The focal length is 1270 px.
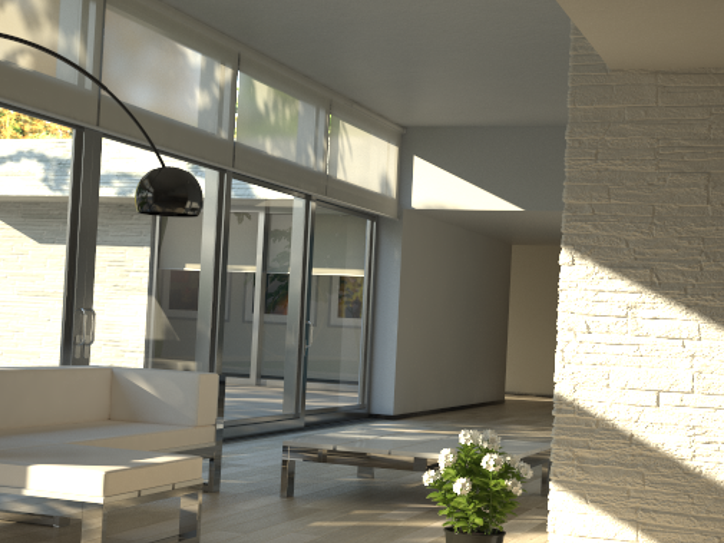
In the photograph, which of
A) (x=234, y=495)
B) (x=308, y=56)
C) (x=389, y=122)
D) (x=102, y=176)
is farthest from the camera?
(x=389, y=122)

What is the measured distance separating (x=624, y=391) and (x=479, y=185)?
8351mm

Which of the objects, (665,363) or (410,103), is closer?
(665,363)

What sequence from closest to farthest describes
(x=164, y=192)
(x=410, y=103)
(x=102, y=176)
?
1. (x=164, y=192)
2. (x=102, y=176)
3. (x=410, y=103)

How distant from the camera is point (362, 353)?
13082 mm

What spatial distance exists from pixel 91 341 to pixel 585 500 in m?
4.02

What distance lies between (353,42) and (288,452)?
376 cm

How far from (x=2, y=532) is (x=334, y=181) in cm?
664

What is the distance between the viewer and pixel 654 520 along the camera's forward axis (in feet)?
15.2

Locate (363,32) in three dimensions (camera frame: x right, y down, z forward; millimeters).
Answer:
(10, -1711, 9122)

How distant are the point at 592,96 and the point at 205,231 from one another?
16.5 feet

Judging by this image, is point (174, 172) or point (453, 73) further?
point (453, 73)

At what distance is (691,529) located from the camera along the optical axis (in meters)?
4.60

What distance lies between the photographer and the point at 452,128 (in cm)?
1309

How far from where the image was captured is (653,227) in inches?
185

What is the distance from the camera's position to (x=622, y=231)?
4735 mm

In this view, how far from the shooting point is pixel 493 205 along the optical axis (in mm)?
12883

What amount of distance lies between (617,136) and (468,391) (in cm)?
1121

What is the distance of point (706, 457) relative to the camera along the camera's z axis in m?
4.59

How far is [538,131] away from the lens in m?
12.8

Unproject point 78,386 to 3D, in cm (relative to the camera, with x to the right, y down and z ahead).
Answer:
(-147, 59, 657)

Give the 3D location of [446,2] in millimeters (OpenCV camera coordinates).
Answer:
(542, -1726, 8177)

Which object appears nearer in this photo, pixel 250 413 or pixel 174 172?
pixel 174 172
